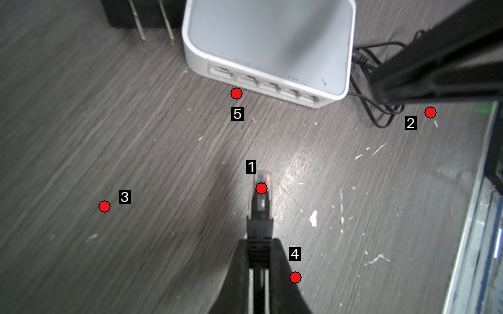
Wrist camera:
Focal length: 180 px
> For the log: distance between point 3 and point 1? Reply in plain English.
About 0.080 m, straight-line.
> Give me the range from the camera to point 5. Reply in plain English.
Estimated at 0.116 m.
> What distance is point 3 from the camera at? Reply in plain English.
I'd estimate 0.088 m.
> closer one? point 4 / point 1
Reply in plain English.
That's point 1.
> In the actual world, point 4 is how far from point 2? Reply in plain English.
0.216 m or so.
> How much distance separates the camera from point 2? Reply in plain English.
Close to 0.194 m.
